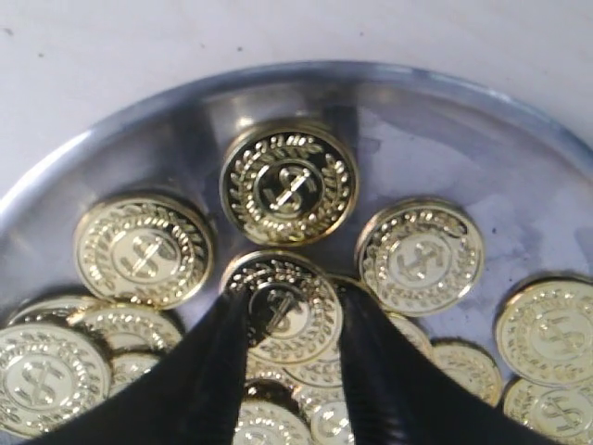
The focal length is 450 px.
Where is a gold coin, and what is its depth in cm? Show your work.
Pixel: (143, 246)
Edges: (76, 237), (212, 261)
Apparent size = sqrt((212 - 76)**2 + (261 - 237)**2) = 138 px
Physical size ~ 3.4 cm
Depth = focal length * physical size / apparent size = 450 * 3.4 / 138 = 11.1 cm
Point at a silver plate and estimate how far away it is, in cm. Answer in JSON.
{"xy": [427, 133], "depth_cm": 11.3}
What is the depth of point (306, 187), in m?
0.115
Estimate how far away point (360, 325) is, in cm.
9.6
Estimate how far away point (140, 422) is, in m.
0.062
